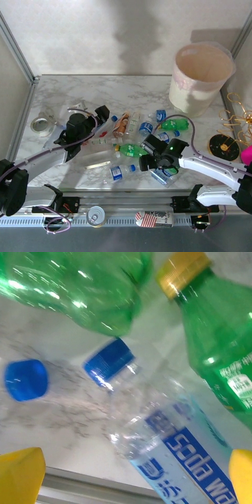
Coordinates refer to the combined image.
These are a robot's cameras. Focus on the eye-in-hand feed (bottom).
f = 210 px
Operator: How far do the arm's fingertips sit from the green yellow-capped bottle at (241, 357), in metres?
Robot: 0.071 metres
